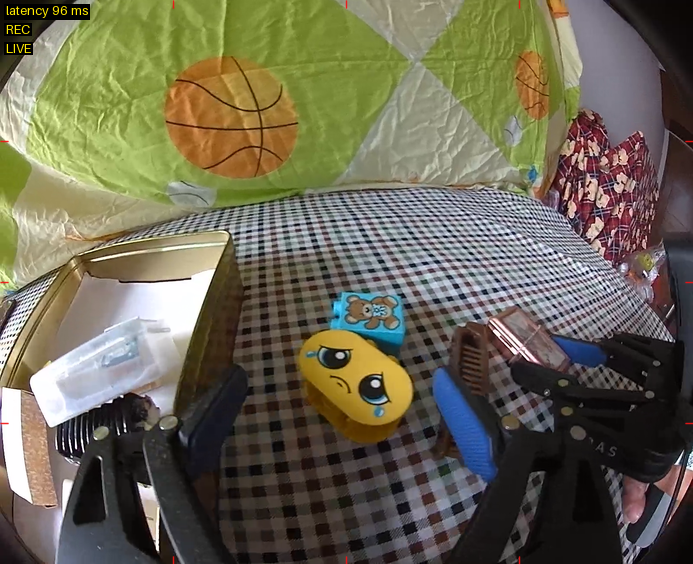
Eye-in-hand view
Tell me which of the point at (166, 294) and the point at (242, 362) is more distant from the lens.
the point at (166, 294)

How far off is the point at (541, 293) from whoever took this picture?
21.9cm

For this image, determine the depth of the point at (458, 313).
19.7cm

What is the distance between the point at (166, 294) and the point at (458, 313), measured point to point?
24.6cm

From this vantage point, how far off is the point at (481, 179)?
40.3cm

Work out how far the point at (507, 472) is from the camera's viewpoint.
4.5cm

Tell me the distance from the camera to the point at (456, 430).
7.9cm

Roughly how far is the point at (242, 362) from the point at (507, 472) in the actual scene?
15.5cm

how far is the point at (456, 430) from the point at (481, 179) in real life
47.2cm

